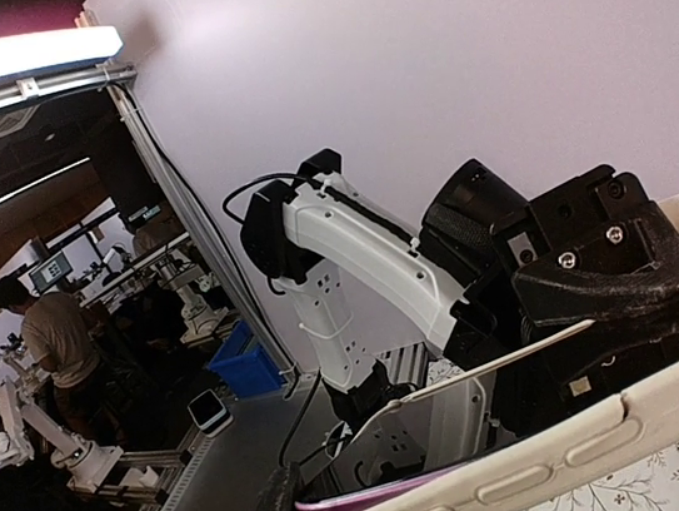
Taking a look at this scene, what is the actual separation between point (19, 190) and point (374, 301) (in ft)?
15.308

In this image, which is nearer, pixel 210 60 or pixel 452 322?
pixel 452 322

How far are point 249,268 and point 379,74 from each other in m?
0.441

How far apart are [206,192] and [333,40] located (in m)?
0.363

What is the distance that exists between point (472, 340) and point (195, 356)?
3455mm

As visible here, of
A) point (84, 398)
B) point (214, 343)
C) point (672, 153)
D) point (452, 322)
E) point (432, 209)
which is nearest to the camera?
point (432, 209)

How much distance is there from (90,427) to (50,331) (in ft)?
2.931

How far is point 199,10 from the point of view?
0.619m

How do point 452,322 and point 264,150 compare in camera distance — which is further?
point 264,150

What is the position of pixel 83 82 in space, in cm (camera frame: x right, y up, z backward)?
(-42.4, 28.6, -57.8)

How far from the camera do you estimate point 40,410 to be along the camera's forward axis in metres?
0.818

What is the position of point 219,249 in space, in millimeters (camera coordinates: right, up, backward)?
(-234, 12, -811)

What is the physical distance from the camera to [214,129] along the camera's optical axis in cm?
71.4

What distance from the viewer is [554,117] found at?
0.564 metres

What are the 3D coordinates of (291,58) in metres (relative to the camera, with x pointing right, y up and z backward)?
(-0.077, 0.313, -0.627)

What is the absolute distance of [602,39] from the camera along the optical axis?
1.601 feet

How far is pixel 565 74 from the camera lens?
20.84 inches

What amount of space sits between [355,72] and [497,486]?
2.097 ft

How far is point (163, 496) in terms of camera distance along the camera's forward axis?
0.724m

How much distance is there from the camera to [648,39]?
0.462 meters

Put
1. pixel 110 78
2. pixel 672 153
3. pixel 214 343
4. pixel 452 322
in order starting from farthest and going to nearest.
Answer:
pixel 214 343 > pixel 110 78 > pixel 672 153 > pixel 452 322

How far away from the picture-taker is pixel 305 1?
57.8 centimetres

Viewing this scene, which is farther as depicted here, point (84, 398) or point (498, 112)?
point (84, 398)
